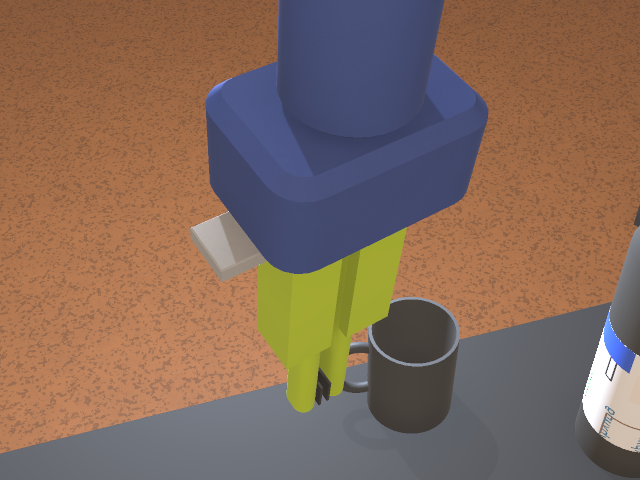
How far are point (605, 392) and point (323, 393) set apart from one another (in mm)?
414

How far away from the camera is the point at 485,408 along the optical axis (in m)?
0.809

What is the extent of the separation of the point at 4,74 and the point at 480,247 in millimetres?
1443

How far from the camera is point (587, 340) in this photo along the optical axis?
2.843 ft

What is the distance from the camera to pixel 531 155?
6.825ft

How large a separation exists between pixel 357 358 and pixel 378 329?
2.825ft

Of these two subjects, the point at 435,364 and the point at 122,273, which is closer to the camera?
the point at 435,364

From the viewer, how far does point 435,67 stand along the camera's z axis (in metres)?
0.253

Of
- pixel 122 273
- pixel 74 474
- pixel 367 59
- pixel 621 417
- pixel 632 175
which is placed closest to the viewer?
pixel 367 59

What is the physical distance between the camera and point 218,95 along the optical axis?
24.1 centimetres

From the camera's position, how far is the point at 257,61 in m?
2.426

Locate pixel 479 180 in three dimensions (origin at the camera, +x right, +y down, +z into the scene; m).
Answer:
(0.377, -0.141, 2.015)

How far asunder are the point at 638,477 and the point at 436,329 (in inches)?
8.55

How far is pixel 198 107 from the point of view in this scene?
7.433 ft

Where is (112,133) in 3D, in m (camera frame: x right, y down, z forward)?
(-0.532, -0.273, 2.189)

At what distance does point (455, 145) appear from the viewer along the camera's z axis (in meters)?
0.243

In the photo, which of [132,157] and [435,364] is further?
[132,157]
